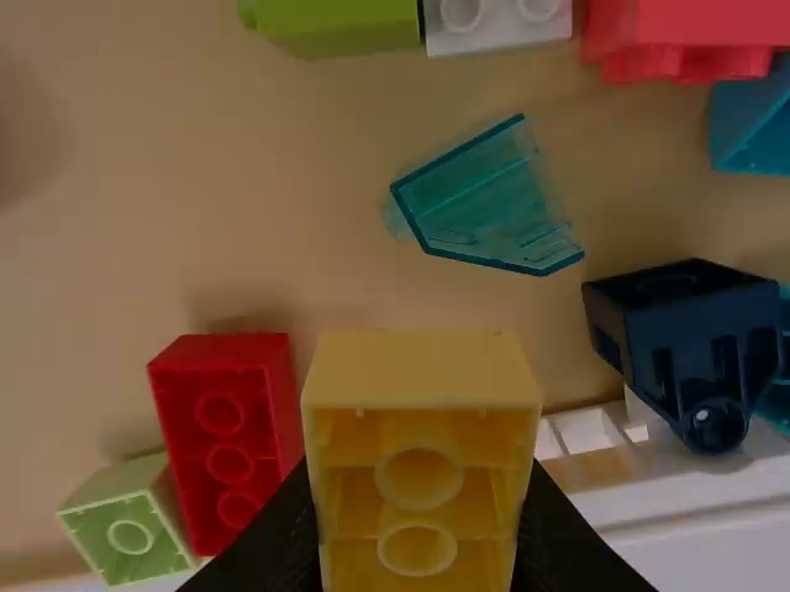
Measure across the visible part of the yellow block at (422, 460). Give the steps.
True size ≈ 3.2 cm
Edges: (306, 460), (533, 460)
Size in the image = 533 − 306 = 227 px
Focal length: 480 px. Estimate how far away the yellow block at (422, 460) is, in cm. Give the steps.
Distance = focal length × true size / size in the image = 480 × 3.2 / 227 = 6.8 cm
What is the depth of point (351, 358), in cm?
7.5
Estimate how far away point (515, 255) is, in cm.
10.4
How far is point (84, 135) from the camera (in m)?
0.127
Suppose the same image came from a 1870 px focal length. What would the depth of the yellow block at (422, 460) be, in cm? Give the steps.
Distance = focal length × true size / size in the image = 1870 × 3.2 / 227 = 26.4 cm
